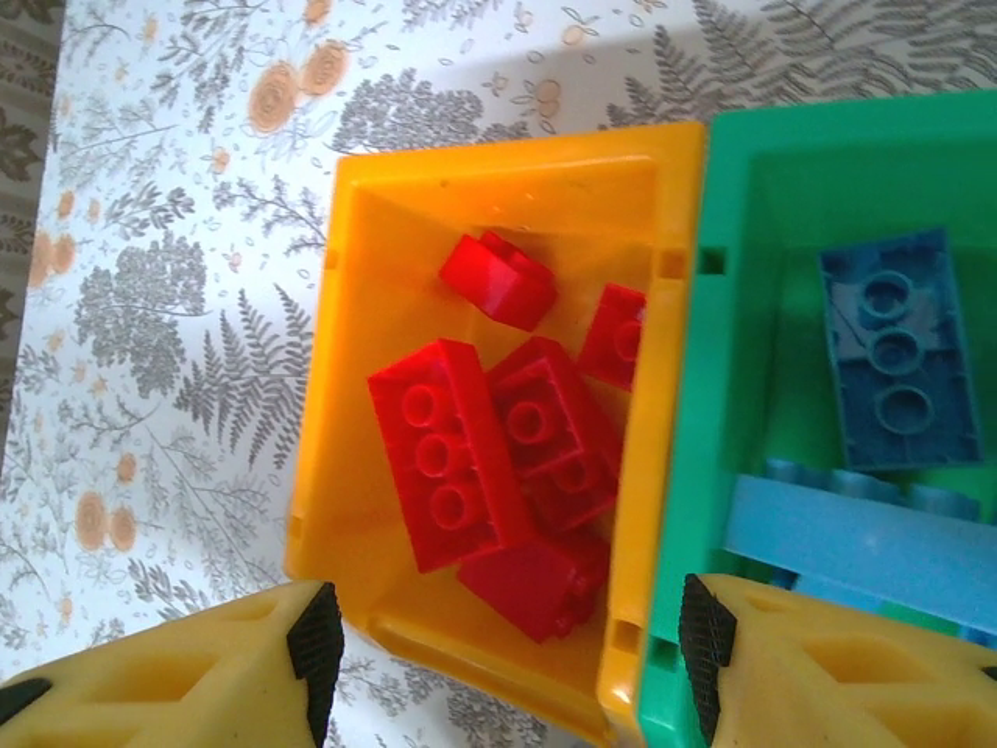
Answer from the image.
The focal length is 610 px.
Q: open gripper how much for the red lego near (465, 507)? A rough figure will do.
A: 4 cm
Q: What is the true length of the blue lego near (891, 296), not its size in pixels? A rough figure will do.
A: 6 cm
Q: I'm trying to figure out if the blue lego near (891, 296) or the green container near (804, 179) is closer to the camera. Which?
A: the green container
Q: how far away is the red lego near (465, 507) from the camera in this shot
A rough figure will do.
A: 18 cm
